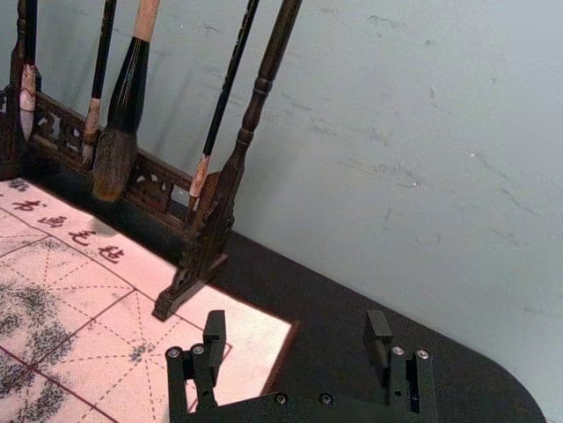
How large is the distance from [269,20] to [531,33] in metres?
0.249

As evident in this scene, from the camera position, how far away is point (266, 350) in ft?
0.981

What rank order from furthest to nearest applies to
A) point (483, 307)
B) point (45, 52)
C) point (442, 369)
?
point (45, 52), point (483, 307), point (442, 369)

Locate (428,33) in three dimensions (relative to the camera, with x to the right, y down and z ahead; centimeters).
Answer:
(14.5, -17.2, 33.3)

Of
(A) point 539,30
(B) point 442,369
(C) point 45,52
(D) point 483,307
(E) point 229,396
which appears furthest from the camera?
(C) point 45,52

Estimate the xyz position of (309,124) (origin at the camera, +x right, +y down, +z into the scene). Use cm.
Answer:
(3.3, -9.7, 38.8)

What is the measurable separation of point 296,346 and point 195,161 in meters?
0.257

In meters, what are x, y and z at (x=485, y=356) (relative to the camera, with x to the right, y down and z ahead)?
(0.244, 0.172, 0.408)

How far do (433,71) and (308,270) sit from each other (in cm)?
26.0

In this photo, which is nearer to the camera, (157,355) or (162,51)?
(157,355)

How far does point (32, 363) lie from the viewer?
224 millimetres

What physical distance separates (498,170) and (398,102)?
0.404 feet

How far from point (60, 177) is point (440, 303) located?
0.481m

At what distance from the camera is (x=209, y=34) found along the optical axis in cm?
39.0

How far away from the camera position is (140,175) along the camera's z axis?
32.3cm

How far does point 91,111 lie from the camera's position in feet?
0.996

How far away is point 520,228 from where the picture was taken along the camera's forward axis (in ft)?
1.184

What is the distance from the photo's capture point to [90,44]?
438mm

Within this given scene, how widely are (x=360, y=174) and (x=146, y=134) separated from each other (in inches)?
10.93

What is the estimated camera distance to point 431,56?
337 mm

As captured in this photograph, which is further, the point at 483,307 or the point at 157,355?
the point at 483,307

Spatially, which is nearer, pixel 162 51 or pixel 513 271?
pixel 513 271

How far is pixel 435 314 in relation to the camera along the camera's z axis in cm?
41.5
